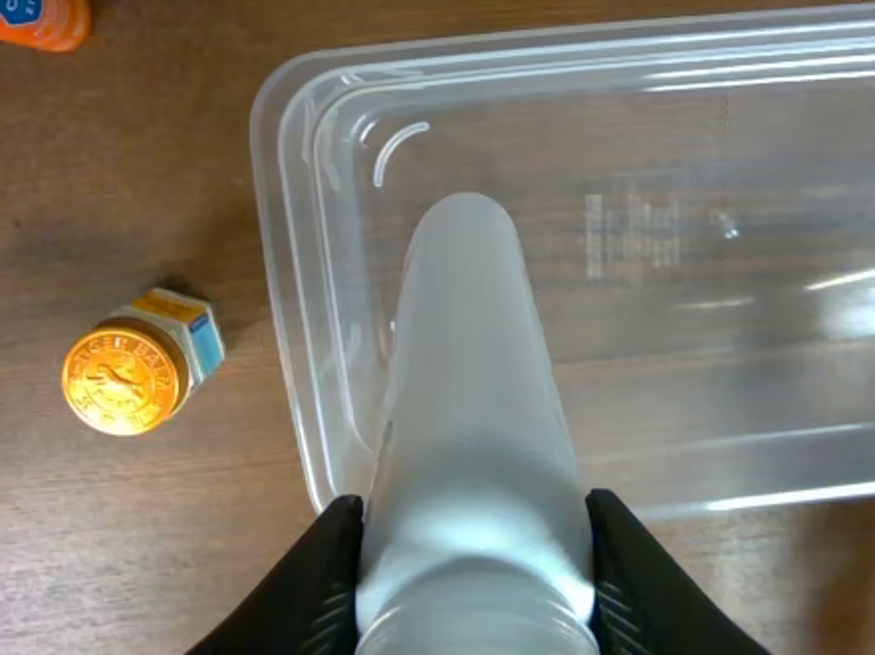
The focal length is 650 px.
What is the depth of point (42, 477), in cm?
27.5
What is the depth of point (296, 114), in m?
0.245
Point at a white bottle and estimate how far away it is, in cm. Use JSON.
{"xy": [473, 586], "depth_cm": 7.5}
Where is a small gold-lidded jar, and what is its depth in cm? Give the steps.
Location: (147, 356)
Endpoints: (77, 415), (211, 309)
Size in pixels = sqrt((211 - 77)^2 + (415 - 309)^2) = 171 px
Physical size ≈ 5.8 cm
Depth = focal length * physical size / size in pixels = 650 * 5.8 / 171 = 22.0 cm
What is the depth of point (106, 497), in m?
0.279
